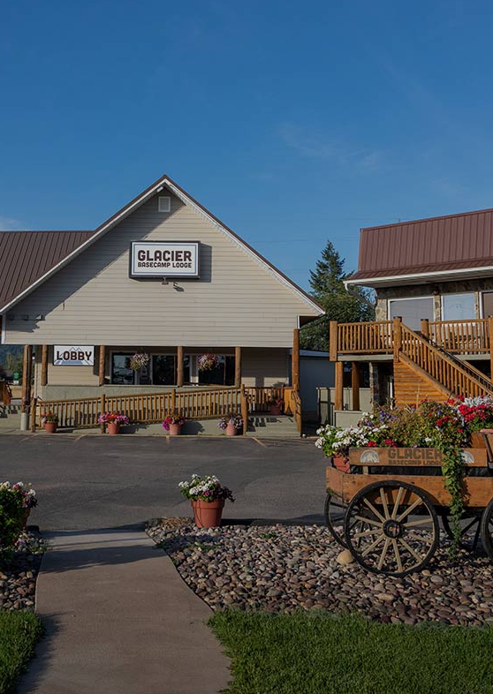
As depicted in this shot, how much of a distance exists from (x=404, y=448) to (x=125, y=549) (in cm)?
331

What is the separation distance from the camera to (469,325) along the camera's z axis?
20787 mm

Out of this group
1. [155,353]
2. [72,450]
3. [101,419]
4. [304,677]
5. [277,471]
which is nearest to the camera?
[304,677]

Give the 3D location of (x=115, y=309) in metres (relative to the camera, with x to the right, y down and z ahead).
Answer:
(-5.24, -1.50, 25.48)

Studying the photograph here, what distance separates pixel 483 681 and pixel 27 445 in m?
17.3

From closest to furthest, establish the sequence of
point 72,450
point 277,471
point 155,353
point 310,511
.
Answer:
point 310,511 → point 277,471 → point 72,450 → point 155,353

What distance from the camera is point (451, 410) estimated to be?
22.9ft

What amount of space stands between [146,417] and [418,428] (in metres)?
17.7

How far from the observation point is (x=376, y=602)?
216 inches

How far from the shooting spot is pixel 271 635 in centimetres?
454

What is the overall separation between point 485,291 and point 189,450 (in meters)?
12.1

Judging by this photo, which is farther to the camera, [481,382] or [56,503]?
[481,382]

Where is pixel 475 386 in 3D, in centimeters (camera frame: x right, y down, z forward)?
(622, 107, 1727)

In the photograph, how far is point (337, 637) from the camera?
4.53 meters

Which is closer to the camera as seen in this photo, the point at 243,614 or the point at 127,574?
the point at 243,614

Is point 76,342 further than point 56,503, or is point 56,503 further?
point 76,342

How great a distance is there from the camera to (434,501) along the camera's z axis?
638cm

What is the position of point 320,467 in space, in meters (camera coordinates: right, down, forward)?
(1.78, 2.92, 15.41)

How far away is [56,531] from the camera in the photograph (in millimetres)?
8410

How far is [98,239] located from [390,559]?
69.8 ft

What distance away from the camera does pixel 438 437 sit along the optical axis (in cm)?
660

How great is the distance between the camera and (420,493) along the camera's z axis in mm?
6236

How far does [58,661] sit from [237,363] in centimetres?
2087
